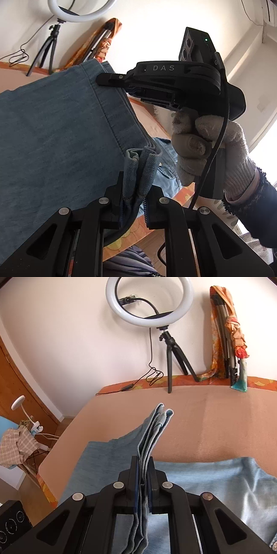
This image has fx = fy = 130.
Of the two, point (109, 214) and point (108, 41), which is closest to the camera? Point (109, 214) is closer.
Checking: how far is point (119, 217) from my camera right now? 66 mm or so.
Give me the direct distance from point (119, 217) to point (219, 157). About 114 mm apart.
Does point (55, 50) sit beyond the 200 mm mark from the camera? (Y/N) Y.
Would point (45, 67) be farther from the viewpoint than point (219, 157)? (Y/N) Y.
